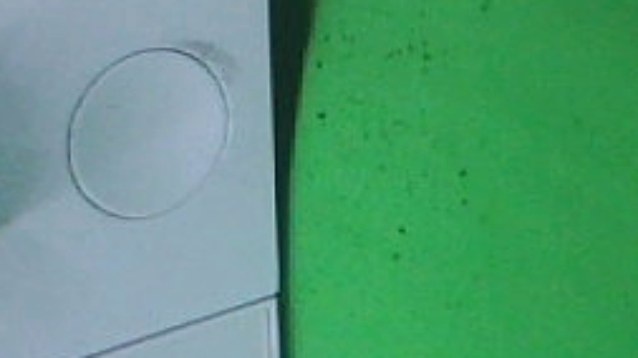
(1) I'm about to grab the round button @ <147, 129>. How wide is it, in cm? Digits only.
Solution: 3.5
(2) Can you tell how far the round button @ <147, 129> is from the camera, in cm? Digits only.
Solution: 24.5
